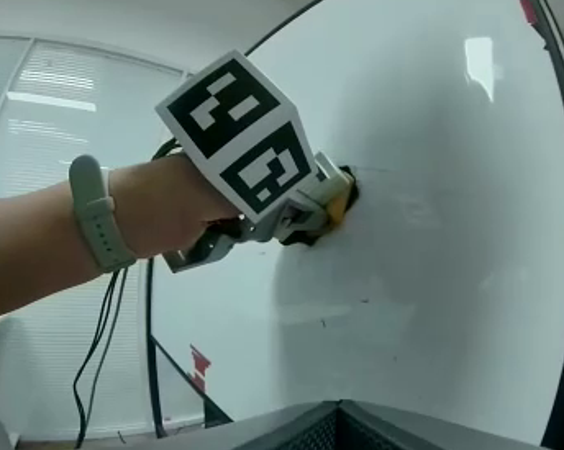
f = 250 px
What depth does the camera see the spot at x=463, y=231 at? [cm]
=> The depth is 18.3 cm.
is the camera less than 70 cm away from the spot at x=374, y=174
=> yep
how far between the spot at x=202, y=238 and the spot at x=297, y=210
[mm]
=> Approximately 91 mm.
